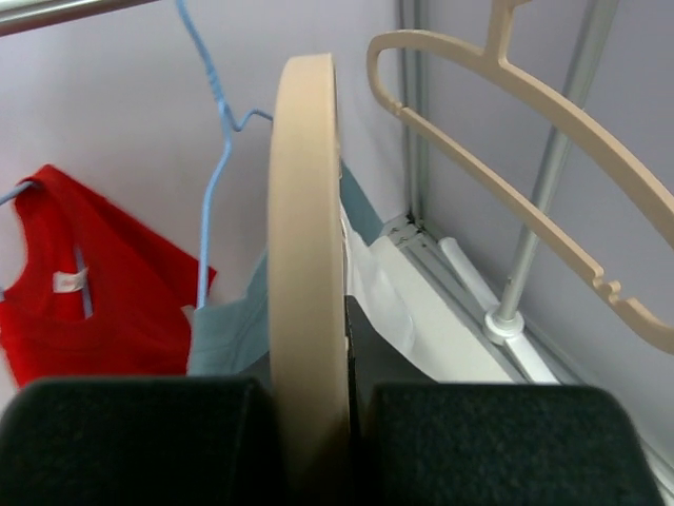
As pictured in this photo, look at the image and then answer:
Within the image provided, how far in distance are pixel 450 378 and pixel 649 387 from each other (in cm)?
23.6

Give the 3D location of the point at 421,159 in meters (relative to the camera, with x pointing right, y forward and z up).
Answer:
(0.138, 0.712, 0.165)

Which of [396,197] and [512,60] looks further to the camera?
[396,197]

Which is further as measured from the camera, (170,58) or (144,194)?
(144,194)

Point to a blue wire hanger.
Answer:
[207, 203]

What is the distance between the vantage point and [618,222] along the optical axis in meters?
0.418

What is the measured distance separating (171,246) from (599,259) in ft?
1.796

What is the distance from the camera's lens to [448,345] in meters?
0.621

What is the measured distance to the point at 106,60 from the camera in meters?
0.417

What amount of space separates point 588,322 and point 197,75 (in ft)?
1.867

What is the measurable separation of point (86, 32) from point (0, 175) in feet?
0.585

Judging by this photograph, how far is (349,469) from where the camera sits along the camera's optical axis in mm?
57

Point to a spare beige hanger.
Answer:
[496, 190]

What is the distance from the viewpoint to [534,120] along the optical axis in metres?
0.460

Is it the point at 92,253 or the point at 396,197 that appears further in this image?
the point at 396,197

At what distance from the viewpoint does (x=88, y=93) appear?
426 mm

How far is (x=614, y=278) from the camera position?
456 millimetres

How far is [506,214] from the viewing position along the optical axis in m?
0.582

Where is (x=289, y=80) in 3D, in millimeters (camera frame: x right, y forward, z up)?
(-9, 71, 30)
